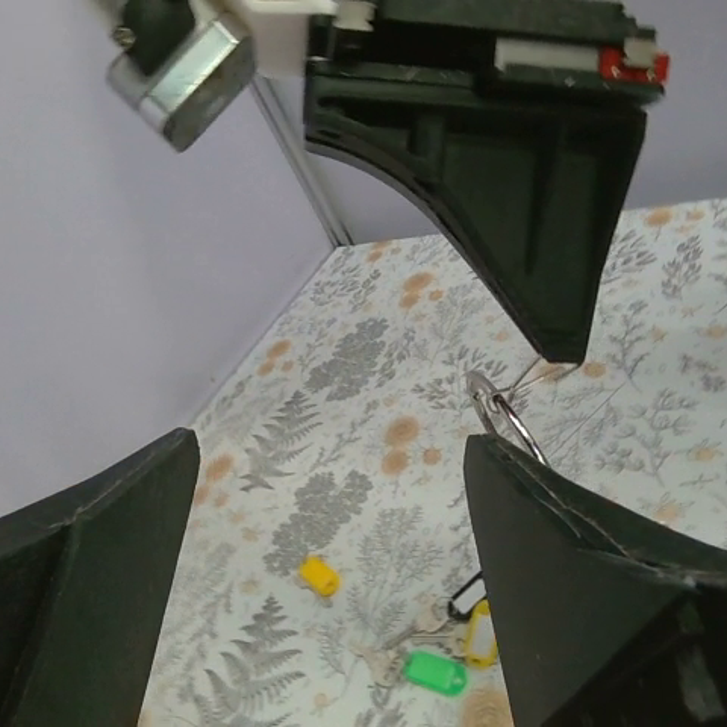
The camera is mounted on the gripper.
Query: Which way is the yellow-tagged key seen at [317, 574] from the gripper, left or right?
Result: left
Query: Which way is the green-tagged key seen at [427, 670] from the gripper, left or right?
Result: right
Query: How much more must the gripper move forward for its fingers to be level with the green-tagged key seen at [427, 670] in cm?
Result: 2.2
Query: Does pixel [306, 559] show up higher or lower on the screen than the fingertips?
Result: lower
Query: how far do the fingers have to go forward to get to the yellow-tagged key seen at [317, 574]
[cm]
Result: 11.4
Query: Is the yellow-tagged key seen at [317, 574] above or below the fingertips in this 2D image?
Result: below
